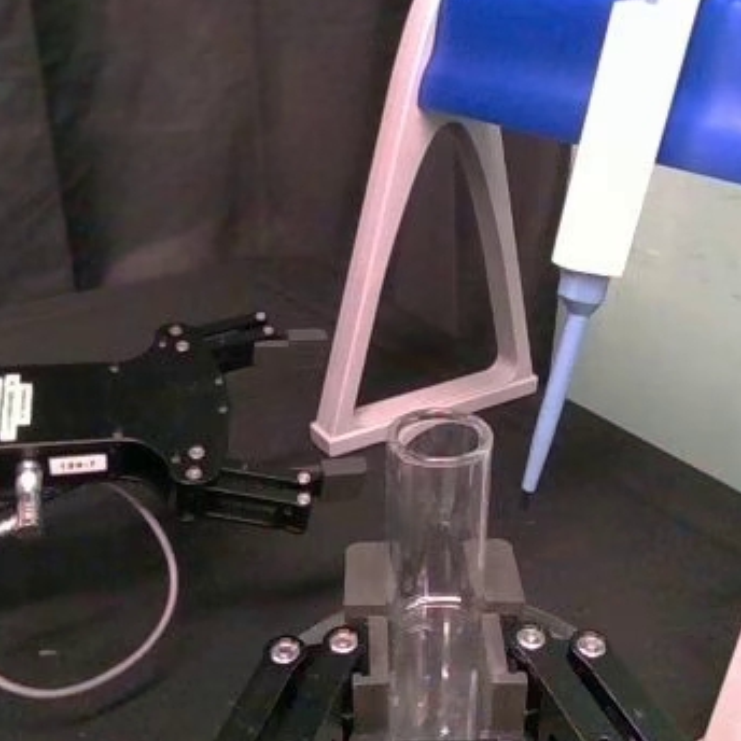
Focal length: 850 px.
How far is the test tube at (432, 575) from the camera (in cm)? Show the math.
Actual size ≈ 1.4 cm
Edges: (394, 574), (480, 577)
Size in the image = sqrt((480 - 394)^2 + (577 - 574)^2) = 86 px
Distance from the camera = focal length * actual size / size in the image = 850 * 1.4 / 86 = 13.8 cm
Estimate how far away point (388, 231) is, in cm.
49.1
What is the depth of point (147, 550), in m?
0.435
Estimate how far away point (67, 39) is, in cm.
69.0
